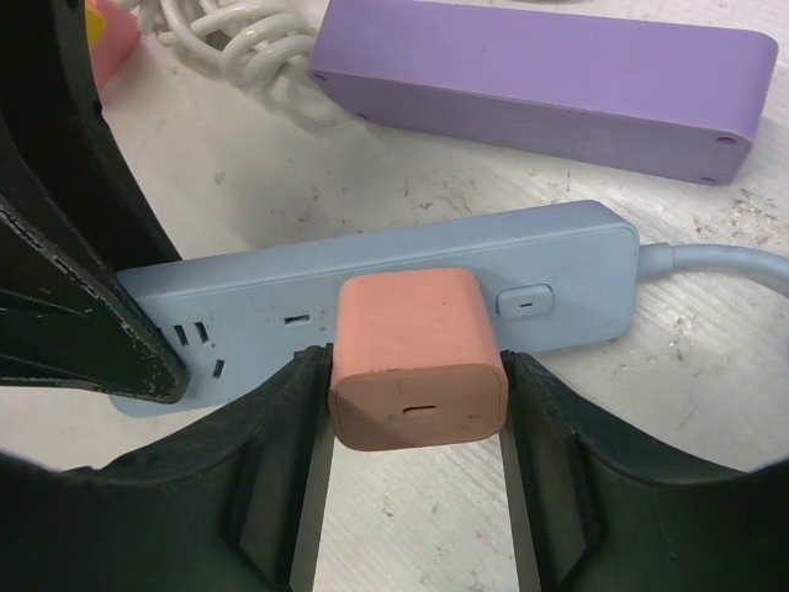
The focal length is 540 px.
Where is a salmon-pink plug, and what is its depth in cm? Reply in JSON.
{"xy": [414, 358], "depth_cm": 12.3}
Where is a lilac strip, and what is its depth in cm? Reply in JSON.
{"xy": [552, 85], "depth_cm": 16.9}
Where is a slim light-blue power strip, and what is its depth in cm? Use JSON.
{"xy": [268, 296], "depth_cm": 15.8}
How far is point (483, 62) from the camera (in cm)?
17.8
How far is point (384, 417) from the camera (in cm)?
12.7
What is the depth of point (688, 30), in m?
0.156
